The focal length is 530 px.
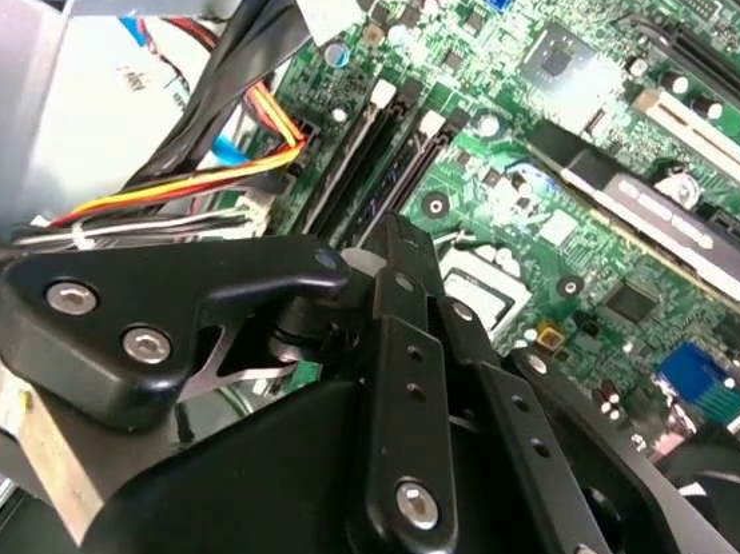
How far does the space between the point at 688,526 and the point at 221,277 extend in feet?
0.301

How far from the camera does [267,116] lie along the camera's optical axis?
0.175 metres

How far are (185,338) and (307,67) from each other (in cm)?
15.5

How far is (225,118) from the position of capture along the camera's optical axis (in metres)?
0.166

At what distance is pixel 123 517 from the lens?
0.179ft

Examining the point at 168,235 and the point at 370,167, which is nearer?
the point at 168,235

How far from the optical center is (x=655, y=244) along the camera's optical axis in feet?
0.523

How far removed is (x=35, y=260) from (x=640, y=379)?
0.898 feet

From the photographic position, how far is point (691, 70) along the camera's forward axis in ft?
0.644

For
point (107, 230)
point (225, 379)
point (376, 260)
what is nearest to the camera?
point (225, 379)

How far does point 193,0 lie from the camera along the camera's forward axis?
13.2 cm

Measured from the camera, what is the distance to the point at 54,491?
7.0cm

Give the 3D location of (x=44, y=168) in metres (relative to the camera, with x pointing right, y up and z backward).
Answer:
(-0.150, 0.050, -0.240)

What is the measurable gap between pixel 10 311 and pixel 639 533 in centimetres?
10.4

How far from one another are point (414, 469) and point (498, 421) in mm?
25

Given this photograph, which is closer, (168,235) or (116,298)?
(116,298)

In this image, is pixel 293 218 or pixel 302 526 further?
pixel 293 218

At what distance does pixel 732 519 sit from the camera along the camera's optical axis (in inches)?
7.76

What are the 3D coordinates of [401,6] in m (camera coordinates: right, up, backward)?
(0.011, 0.100, -0.194)

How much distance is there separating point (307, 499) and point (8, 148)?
0.806ft

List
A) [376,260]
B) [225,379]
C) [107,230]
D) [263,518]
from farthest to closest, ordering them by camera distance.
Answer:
[107,230] > [376,260] > [225,379] > [263,518]

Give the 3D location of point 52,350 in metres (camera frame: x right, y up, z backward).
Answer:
(-0.042, -0.010, -0.068)

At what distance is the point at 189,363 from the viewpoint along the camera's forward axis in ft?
0.247
